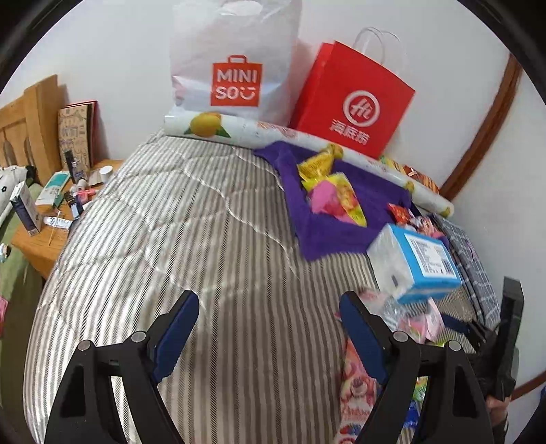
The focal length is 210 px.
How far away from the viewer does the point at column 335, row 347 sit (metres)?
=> 0.160 m
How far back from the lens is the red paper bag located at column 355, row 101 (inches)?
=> 14.4 in
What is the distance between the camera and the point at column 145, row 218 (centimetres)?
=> 19.9 cm
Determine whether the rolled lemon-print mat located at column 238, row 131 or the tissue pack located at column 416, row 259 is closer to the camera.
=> the tissue pack
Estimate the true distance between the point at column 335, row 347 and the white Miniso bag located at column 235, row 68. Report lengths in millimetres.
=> 422 mm
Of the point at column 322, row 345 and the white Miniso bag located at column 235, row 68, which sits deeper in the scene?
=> the white Miniso bag located at column 235, row 68
